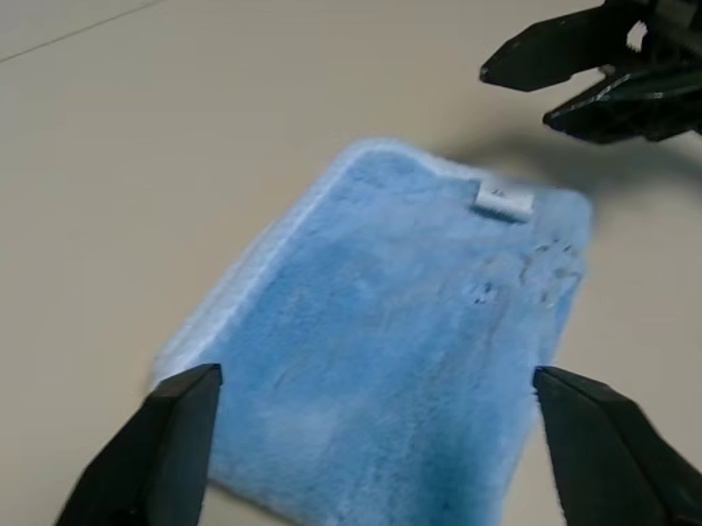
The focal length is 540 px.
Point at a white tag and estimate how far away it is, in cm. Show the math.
Pixel: (500, 196)
Edge pixels: (478, 190), (531, 207)
Size in pixels = √((531 − 478)² + (207 − 190)²) = 56 px
True size ≈ 2.4 cm
Depth = focal length × true size / size in pixels = 540 × 2.4 / 56 = 23.1 cm
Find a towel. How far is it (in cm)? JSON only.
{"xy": [379, 331], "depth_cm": 19.8}
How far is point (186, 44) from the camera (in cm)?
33.4
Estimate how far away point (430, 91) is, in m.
0.33
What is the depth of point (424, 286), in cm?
21.2
